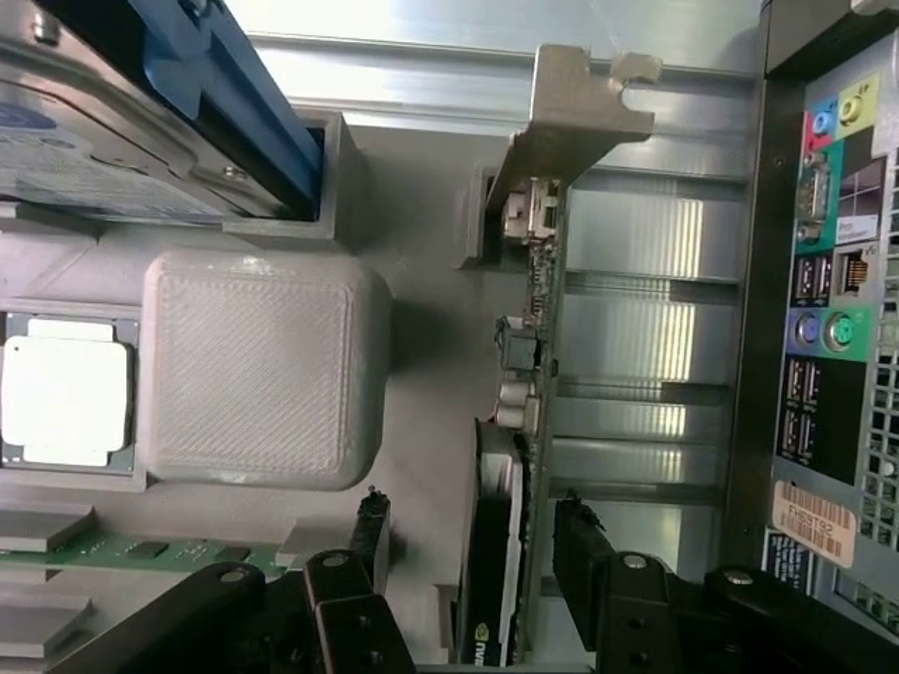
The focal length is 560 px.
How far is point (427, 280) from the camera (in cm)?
20.4
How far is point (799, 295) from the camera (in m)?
0.191
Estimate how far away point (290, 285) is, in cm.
6.4
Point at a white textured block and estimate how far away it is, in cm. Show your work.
Location: (263, 350)
Edges: (141, 365), (386, 374)
Size in the image = sqrt((386 - 141)**2 + (374 - 365)**2) = 245 px
True size ~ 2.9 cm
Depth = focal length * true size / size in the image = 560 * 2.9 / 245 = 6.6 cm
